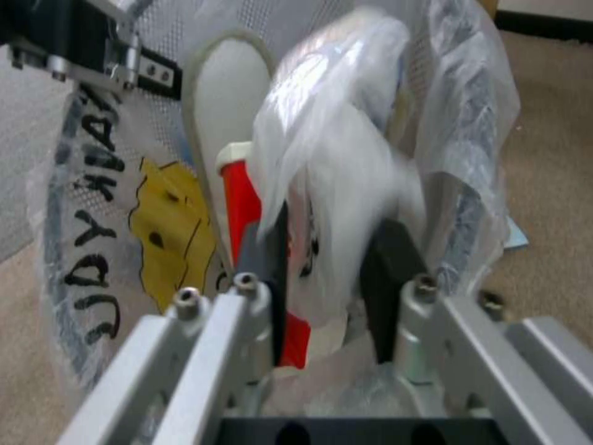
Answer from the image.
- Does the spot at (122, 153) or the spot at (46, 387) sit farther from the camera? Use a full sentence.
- Of the spot at (122, 153) and the spot at (46, 387), the more distant from the viewpoint is the spot at (46, 387).
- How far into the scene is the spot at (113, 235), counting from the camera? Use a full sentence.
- The spot at (113, 235) lies at roughly 0.177 m from the camera.
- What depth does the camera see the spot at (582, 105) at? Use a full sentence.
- The camera's distance to the spot at (582, 105) comes out to 0.736 m.
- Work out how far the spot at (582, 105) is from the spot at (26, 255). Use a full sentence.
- The straight-line distance between the spot at (582, 105) and the spot at (26, 255) is 1.342 m.
